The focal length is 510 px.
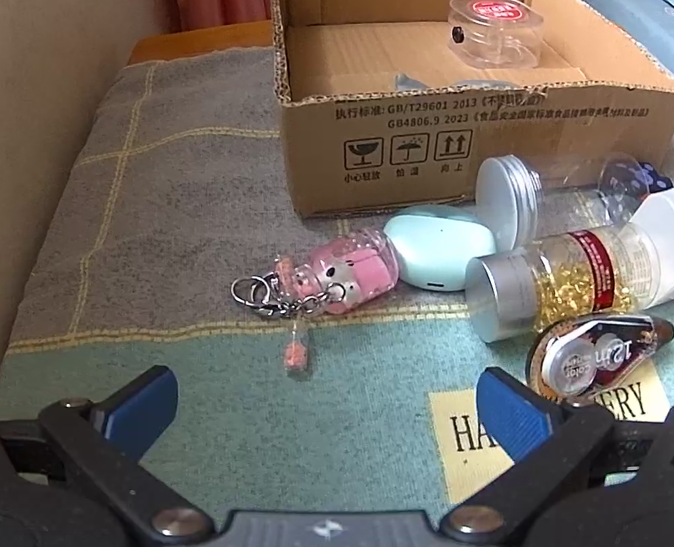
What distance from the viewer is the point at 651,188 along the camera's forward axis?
25.3 centimetres

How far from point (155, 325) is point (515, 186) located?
0.600 feet

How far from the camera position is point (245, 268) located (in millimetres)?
255

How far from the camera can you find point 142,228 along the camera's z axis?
0.27 m

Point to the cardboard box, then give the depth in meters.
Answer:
(468, 136), 0.244 meters

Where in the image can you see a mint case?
(437, 248)

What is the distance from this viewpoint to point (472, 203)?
0.920 ft

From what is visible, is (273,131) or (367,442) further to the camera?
(273,131)

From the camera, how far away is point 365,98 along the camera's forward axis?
219 millimetres

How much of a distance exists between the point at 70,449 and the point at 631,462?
0.10m

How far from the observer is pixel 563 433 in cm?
8.2

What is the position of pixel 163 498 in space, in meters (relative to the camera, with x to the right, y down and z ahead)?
(-0.025, 0.033, 0.066)

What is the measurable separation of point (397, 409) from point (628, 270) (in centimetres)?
12.0

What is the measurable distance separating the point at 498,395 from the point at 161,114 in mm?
318

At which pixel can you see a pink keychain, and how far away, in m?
(340,272), 0.226 m

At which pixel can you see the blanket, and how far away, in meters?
(171,177), 0.297 meters

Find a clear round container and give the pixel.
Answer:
[496,28]

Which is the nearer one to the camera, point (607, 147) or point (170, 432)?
point (170, 432)

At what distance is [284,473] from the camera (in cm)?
19.0

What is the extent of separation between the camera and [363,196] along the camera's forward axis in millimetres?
266

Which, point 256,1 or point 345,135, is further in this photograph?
point 256,1

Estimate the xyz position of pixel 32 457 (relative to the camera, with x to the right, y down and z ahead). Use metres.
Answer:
(-0.059, 0.037, 0.082)
